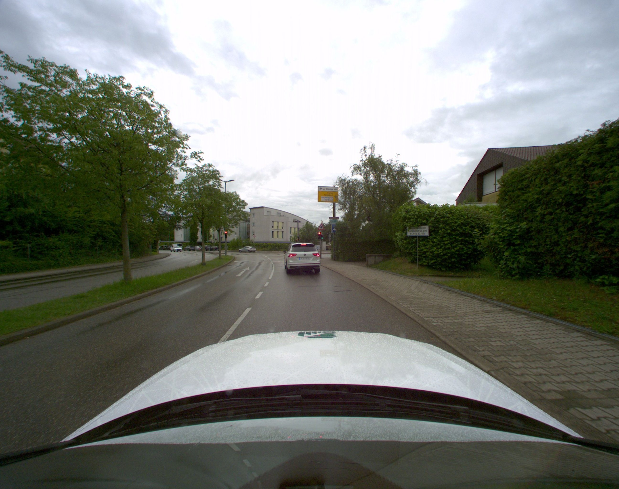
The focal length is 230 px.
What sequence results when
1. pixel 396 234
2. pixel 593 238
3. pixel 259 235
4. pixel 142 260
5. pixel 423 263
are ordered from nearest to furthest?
1. pixel 593 238
2. pixel 423 263
3. pixel 396 234
4. pixel 142 260
5. pixel 259 235

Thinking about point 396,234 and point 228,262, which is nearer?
point 396,234

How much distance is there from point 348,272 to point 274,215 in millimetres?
61789

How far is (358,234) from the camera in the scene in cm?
1865

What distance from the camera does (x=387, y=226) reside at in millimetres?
17827

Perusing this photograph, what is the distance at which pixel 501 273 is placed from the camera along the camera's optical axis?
6.88 metres

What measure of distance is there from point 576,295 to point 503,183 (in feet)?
12.3

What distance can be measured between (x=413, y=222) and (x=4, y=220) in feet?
77.7

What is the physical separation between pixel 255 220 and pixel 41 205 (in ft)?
181

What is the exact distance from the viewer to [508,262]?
6435 mm

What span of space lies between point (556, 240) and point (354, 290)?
507 centimetres

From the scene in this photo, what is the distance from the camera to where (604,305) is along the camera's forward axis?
4074 mm

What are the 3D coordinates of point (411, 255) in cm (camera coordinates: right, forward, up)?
(485, 1155, -62)

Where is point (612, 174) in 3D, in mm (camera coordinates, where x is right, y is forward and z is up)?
(5528, 4280, 1248)

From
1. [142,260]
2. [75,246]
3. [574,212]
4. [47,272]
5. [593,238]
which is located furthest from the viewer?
[142,260]

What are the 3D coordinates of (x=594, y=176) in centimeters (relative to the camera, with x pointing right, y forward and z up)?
(553, 455, 130)

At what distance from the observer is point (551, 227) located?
5431mm

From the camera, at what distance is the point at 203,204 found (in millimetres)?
13138

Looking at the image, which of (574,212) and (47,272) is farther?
(47,272)

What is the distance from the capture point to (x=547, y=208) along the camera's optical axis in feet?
18.1

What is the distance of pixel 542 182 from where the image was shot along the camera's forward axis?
5.73 meters

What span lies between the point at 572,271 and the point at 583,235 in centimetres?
82

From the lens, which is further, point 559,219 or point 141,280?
point 141,280
